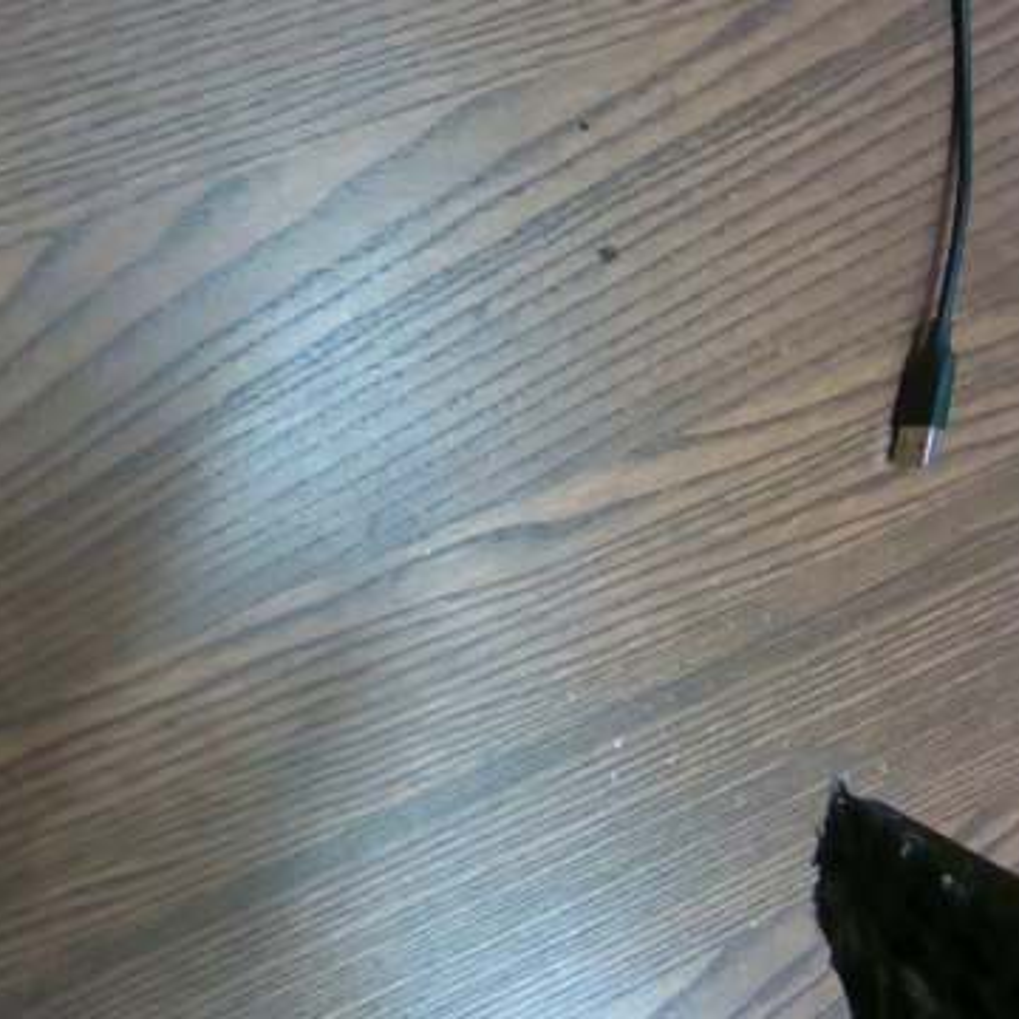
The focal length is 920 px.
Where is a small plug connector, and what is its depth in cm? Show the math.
Pixel: (924, 409)
Endpoints: (914, 464), (935, 324)
Apparent span = √((935 − 914)² + (464 − 324)²) = 142 px
Actual span ≈ 4.8 cm
Depth = focal length × actual span ÷ apparent span = 920 × 4.8 ÷ 142 = 31.1 cm
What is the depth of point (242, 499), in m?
0.269
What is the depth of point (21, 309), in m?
0.256
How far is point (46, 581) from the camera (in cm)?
25.9
